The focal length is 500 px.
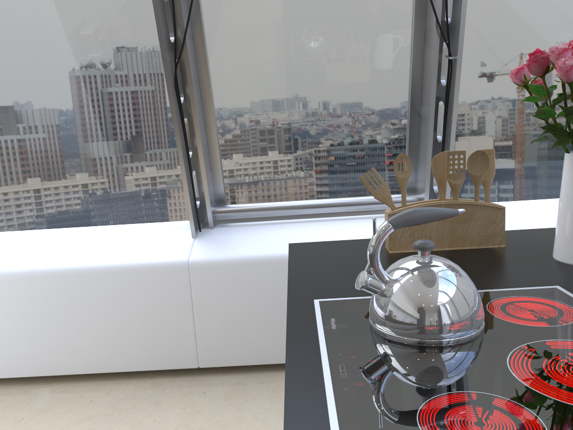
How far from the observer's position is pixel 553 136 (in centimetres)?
139

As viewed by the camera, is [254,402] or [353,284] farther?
[254,402]

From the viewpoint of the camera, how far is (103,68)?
102 inches

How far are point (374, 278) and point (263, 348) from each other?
1740mm

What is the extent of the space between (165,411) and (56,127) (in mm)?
1616

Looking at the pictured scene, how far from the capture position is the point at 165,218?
2.98 m

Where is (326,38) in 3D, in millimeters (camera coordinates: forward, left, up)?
(2530, -204, 900)

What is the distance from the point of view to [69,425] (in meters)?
2.23

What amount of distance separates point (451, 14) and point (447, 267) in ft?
6.40

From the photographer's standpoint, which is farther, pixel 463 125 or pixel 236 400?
pixel 463 125

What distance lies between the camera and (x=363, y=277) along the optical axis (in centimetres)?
94

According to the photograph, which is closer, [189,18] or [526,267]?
[526,267]

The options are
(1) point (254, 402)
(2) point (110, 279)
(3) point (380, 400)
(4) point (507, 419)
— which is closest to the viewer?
(4) point (507, 419)

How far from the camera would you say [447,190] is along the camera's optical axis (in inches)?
101

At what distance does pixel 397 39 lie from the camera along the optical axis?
2534 millimetres

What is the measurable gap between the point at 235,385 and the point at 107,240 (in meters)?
1.05

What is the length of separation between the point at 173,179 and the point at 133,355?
99 cm

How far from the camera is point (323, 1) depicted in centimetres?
246

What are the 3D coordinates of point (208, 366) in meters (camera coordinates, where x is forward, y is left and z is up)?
(2.59, 0.41, -0.79)

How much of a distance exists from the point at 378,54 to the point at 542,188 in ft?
4.18

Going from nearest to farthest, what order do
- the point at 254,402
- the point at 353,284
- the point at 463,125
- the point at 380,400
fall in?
the point at 380,400, the point at 353,284, the point at 254,402, the point at 463,125

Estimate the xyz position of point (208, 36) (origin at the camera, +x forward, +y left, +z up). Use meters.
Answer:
(2.52, 0.39, 0.91)

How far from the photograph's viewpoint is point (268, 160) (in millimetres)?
2819
